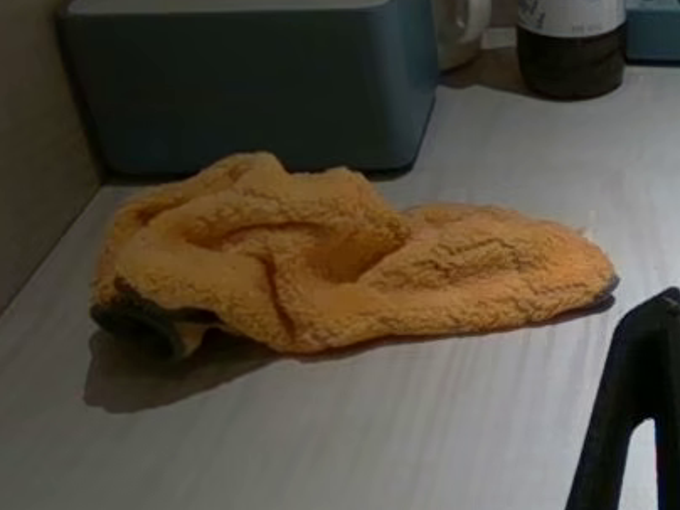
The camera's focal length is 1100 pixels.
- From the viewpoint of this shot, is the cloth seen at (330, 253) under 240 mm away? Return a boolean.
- False
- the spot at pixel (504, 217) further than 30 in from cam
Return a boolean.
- False
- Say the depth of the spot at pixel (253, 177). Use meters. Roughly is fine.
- 0.46 m
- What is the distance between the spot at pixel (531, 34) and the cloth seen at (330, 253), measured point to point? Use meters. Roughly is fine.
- 0.23 m
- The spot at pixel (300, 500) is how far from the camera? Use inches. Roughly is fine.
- 16 in
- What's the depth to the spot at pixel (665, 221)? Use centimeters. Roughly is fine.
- 52 cm
